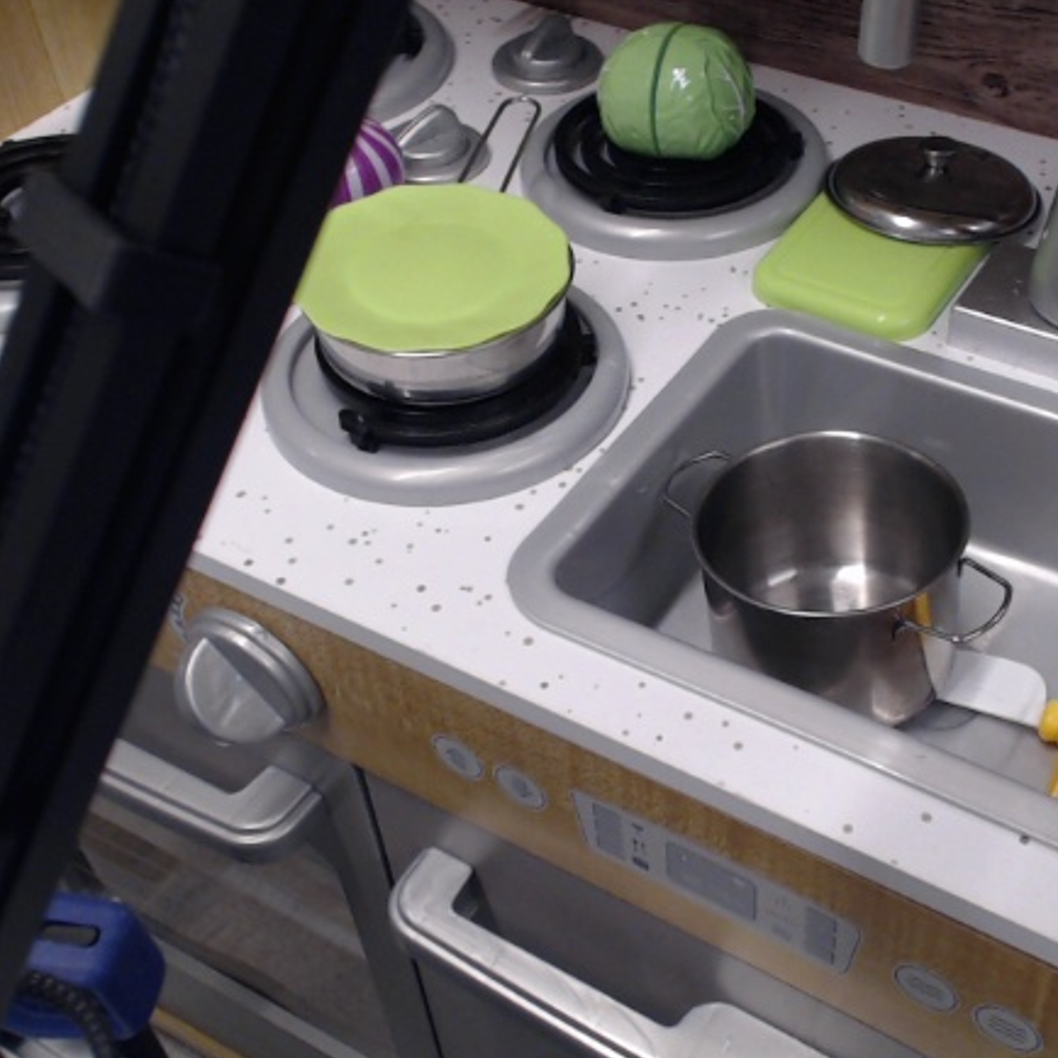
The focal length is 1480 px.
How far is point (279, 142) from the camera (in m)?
0.157
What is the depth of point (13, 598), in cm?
16.2
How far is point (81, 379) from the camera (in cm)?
15.7
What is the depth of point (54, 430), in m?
0.160
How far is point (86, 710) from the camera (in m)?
0.177
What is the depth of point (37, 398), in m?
0.162
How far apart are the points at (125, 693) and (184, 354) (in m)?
0.045
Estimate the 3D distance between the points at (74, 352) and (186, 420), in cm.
1.4
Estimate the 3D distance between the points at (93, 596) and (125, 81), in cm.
5.7
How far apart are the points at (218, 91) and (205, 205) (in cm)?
1.2
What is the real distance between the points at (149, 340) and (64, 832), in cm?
6.6
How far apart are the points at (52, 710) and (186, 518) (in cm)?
2.7
